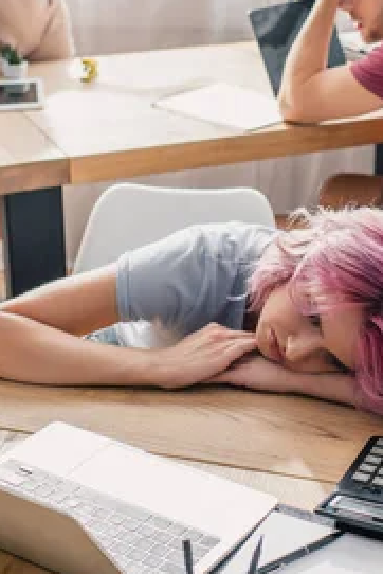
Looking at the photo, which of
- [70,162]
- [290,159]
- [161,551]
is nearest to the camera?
[161,551]

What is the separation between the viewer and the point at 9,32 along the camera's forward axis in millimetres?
2932

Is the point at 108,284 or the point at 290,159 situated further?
the point at 290,159

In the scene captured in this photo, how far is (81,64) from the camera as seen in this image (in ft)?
9.20

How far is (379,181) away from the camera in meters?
2.71

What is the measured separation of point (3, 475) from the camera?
1297mm

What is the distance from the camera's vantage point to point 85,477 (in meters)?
1.29

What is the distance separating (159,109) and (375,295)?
1.28 m

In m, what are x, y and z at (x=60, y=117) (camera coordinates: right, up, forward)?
(-0.27, 0.35, 2.46)

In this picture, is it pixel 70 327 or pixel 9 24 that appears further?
pixel 9 24

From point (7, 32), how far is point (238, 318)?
61.3 inches

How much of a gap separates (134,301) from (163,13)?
2.06 meters

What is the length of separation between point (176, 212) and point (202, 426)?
2.28ft

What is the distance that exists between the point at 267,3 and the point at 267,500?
2447 millimetres

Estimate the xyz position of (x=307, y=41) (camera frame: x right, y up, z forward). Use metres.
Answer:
(0.23, 0.50, 2.37)

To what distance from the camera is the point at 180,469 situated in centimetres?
131

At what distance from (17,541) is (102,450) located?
0.21 m

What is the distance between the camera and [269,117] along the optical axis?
2.45 m

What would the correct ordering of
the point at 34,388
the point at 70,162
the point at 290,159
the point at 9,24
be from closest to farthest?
1. the point at 34,388
2. the point at 70,162
3. the point at 9,24
4. the point at 290,159

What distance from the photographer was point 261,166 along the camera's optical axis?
12.0 ft

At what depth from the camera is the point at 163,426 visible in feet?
4.59

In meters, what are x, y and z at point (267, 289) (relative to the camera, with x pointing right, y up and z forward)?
(0.10, 0.00, 1.50)

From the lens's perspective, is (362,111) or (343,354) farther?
(362,111)
